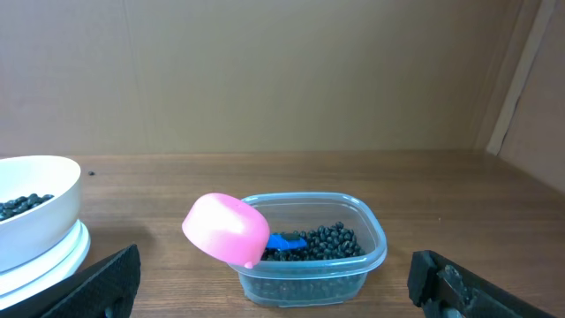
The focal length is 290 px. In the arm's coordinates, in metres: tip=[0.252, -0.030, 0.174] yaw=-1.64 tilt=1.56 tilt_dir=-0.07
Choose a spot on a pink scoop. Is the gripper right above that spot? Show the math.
Pink scoop: at (226, 230)
Going straight down, the gripper lands: below the picture
Gap right in the picture ≈ -0.040 m
Gap up in the picture ≈ 0.101 m
Picture right, in the arm's axes = (cos(yaw), sin(yaw)) = (cos(-1.64), sin(-1.64)) = (-0.069, -0.998)
Picture up, in the arm's axes = (-sin(yaw), cos(yaw)) = (0.998, -0.069)
Move = gap right × picture right + gap up × picture up = -0.040 × (-0.069, -0.998) + 0.101 × (0.998, -0.069) = (0.104, 0.033) m
New position = tip + move = (0.252, -0.030) + (0.104, 0.033) = (0.356, 0.003) m
Length of the move = √(0.104² + 0.033²) = 0.109 m
Lined up (within 0.02 m)? 0.109 ≥ 0.02, so no
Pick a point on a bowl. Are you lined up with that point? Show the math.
Bowl: at (41, 175)
Going straight down, the gripper lands: below the picture
Gap right in the picture ≈ -0.310 m
Gap up in the picture ≈ 0.251 m
Picture right, in the arm's axes = (cos(yaw), sin(yaw)) = (cos(-1.64), sin(-1.64)) = (-0.069, -0.998)
Picture up, in the arm's axes = (-sin(yaw), cos(yaw)) = (0.998, -0.069)
Move = gap right × picture right + gap up × picture up = -0.310 × (-0.069, -0.998) + 0.251 × (0.998, -0.069) = (0.272, 0.292) m
New position = tip + move = (0.252, -0.030) + (0.272, 0.292) = (0.524, 0.262) m
Length of the move = √(0.272² + 0.292²) = 0.399 m
Lined up (within 0.02 m)? 0.399 ≥ 0.02, so no
